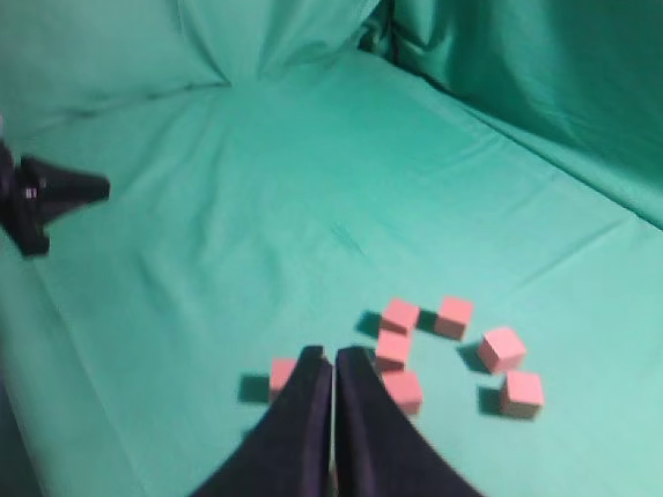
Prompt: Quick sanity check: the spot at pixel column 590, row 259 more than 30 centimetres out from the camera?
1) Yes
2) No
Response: 1)

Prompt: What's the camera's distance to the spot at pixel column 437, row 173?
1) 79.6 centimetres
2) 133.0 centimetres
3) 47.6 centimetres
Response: 1)

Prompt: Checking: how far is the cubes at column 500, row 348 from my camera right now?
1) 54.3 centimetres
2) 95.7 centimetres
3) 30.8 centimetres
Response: 1)

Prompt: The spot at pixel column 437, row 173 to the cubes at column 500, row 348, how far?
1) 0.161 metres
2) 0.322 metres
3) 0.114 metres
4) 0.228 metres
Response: 2)

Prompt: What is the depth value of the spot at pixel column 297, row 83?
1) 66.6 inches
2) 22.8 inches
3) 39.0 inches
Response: 3)

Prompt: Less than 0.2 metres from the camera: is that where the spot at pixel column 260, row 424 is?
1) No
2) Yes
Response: 2)

